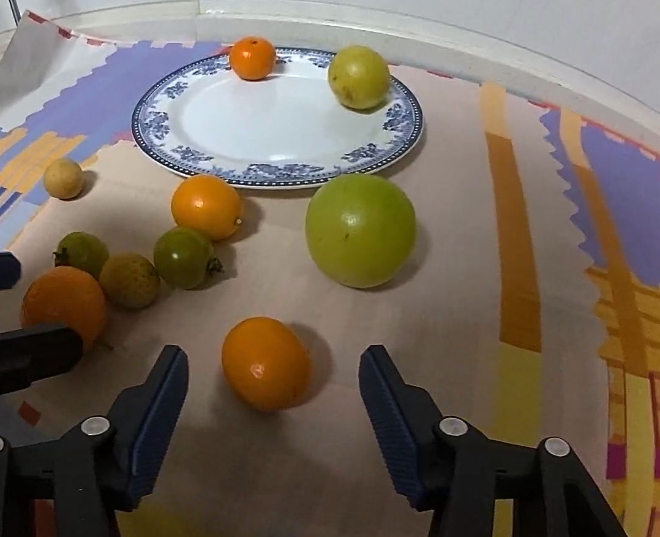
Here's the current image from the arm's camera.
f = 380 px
In this image, the depth of the point at (276,79) is roughly 30.2 cm.
As far as I can tell, the point at (165,416) is 8.7 cm from the camera.
From the viewpoint of this photo, the point at (383,322) is 16.6 cm away.
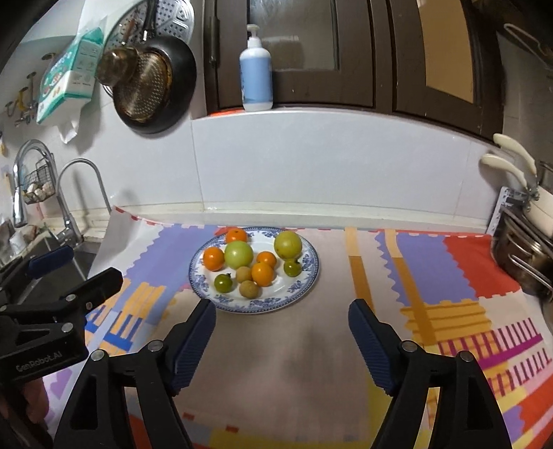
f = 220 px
In this image, the depth of the point at (367,121) is roughly 34.4 cm.
As far as I can tell, the point at (180,342) is 7.1 cm from the camera.
From the viewpoint of this photo, the point at (305,111) is 35.8 cm away.
